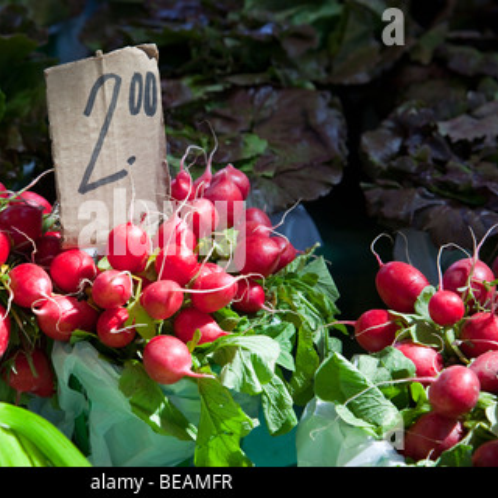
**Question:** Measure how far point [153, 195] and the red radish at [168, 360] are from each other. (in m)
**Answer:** about 0.139m

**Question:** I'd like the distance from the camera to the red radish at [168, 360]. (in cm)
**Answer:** about 73.7cm

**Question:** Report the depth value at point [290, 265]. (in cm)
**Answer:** about 87.3cm

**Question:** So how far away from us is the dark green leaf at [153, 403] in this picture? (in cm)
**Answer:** about 75.4cm

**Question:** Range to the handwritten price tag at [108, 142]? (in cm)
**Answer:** about 78.8cm

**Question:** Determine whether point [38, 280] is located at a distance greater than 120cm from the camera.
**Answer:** no

